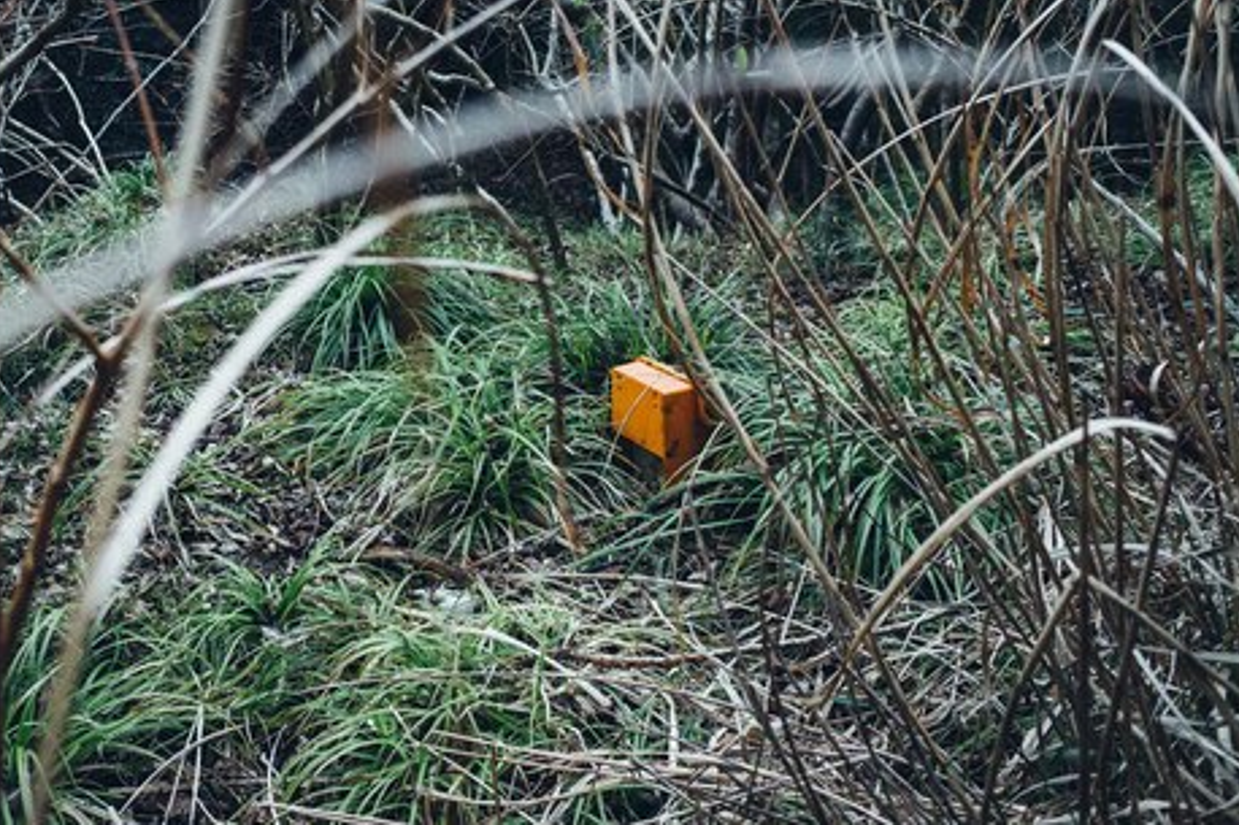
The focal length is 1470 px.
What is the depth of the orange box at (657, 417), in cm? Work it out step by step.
Opposite edges: (665, 363), (666, 478)
Actual size ≈ 24.9 cm
Size in pixels = √((666 − 665)² + (478 − 363)²) = 115 px
Depth = focal length × actual size ÷ size in pixels = 1470 × 24.9 ÷ 115 = 318.3 cm
